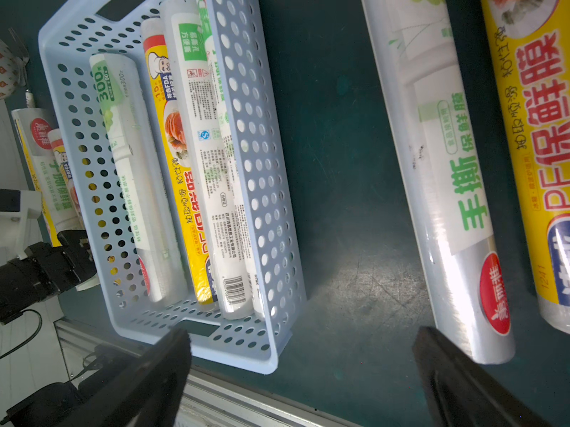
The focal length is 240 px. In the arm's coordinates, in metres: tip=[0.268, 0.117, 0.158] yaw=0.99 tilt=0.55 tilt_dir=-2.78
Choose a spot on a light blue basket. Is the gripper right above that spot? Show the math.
Light blue basket: at (78, 34)
Going straight down, the gripper lands at: (373, 243)
Offset right in the picture ≈ -0.309 m
Offset up in the picture ≈ 0.198 m
Picture right, in the arm's axes = (cos(yaw), sin(yaw)) = (cos(0.99), sin(0.99)) = (0.549, 0.836)
Picture up, in the arm's axes = (-sin(yaw), cos(yaw)) = (-0.836, 0.549)
Move = offset right × picture right + offset up × picture up = -0.309 × (0.549, 0.836) + 0.198 × (-0.836, 0.549) = (-0.335, -0.150) m
New position = tip + move = (0.268, 0.117) + (-0.335, -0.150) = (-0.067, -0.033) m
Length of the move = √((-0.335)² + (-0.150)²) = 0.367 m
Lined up (within 0.02 m)? 0.367 ≥ 0.02, so no
